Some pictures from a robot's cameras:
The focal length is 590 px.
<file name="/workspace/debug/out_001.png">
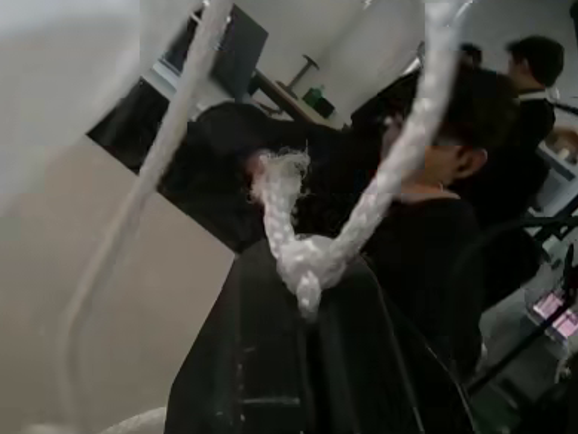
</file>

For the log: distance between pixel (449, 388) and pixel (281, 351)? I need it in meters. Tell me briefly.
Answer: Around 0.018 m, point to point.
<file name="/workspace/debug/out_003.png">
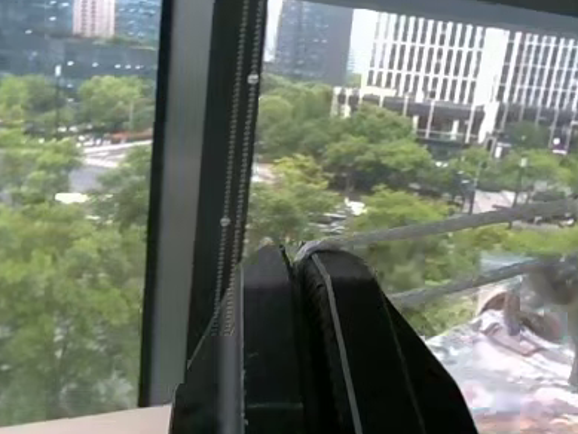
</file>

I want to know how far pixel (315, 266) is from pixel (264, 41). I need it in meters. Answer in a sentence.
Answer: It comes to 0.463 m.
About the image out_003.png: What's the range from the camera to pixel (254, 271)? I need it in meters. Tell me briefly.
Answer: Roughly 0.086 m from the viewpoint.
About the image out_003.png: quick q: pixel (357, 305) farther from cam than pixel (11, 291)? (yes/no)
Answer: No
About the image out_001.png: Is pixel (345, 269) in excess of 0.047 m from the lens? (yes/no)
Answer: Yes
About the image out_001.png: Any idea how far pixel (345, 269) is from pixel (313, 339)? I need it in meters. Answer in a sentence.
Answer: They're about 0.010 m apart.
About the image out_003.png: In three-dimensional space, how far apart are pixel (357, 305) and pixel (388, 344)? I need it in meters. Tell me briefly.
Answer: roughly 0.006 m
